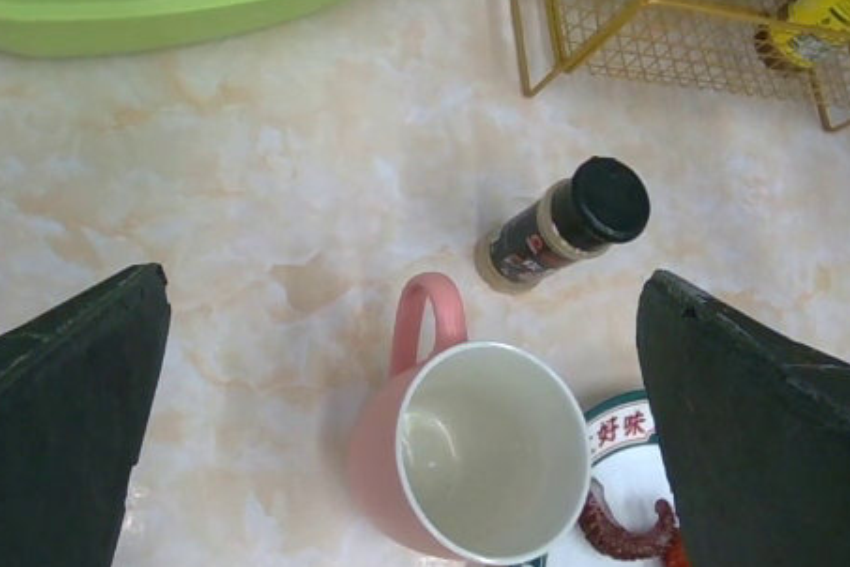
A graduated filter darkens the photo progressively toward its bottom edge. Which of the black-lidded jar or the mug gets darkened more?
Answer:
the mug
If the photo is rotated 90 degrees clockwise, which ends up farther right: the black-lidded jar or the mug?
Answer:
the black-lidded jar
